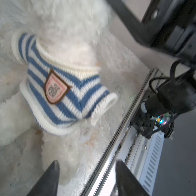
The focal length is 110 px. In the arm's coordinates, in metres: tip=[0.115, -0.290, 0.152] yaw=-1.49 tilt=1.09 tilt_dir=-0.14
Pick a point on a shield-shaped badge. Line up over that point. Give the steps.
Shield-shaped badge: pixel (56, 89)
Spot straight below the gripper: (54, 175)
Gap right in the image: about -0.033 m
Gap up in the image: about 0.076 m
Image right, in the arm's axes = (cos(yaw), sin(yaw)) = (cos(-1.49), sin(-1.49)) = (0.081, -0.997)
Image up, in the arm's axes = (-sin(yaw), cos(yaw)) = (0.997, 0.081)
Move = gap right * image right + gap up * image up = -0.033 * (0.081, -0.997) + 0.076 * (0.997, 0.081) = (0.073, 0.039) m
Goal = tip + move = (0.115, -0.290) + (0.073, 0.039) = (0.188, -0.251) m
Distance to move = sqrt(0.073^2 + 0.039^2) = 0.083 m
Lined up already (within 0.02 m)? 0.083 >= 0.02, so no
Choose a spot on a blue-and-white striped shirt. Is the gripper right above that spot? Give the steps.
Blue-and-white striped shirt: pixel (61, 98)
Spot straight below the gripper: (54, 175)
Gap right in the image: about -0.025 m (measured in the arm's xy plane; from this camera angle, the point appears right of the landing spot)
Gap up in the image: about 0.066 m
Image right, in the arm's axes = (cos(yaw), sin(yaw)) = (cos(-1.49), sin(-1.49)) = (0.081, -0.997)
Image up, in the arm's axes = (-sin(yaw), cos(yaw)) = (0.997, 0.081)
Move = gap right * image right + gap up * image up = -0.025 * (0.081, -0.997) + 0.066 * (0.997, 0.081) = (0.064, 0.030) m
Goal = tip + move = (0.115, -0.290) + (0.064, 0.030) = (0.179, -0.260) m
Distance to move = sqrt(0.064^2 + 0.030^2) = 0.071 m
Lined up (within 0.02 m)? 0.071 >= 0.02, so no
